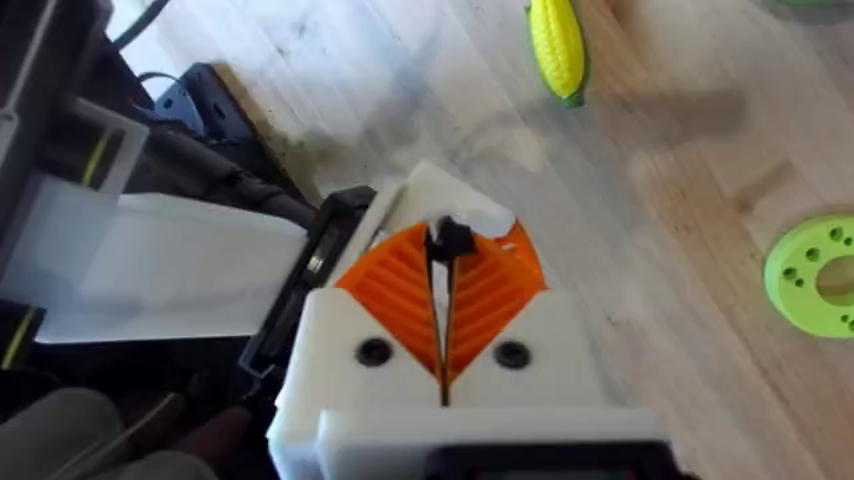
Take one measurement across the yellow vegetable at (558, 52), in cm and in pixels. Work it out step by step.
Physical size ~ 3.3 cm
Opposite edges: (536, 57), (583, 47)
Size in the image = sqrt((583 - 536)**2 + (57 - 47)**2) = 48 px
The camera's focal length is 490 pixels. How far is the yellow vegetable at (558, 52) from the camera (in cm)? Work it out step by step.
Distance from the camera = focal length * physical size / size in the image = 490 * 3.3 / 48 = 33.7 cm
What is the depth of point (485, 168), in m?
0.402
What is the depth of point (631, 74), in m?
0.369
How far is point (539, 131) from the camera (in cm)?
38.9
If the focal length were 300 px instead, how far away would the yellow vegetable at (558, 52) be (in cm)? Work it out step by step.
Distance from the camera = focal length * physical size / size in the image = 300 * 3.3 / 48 = 20.6 cm
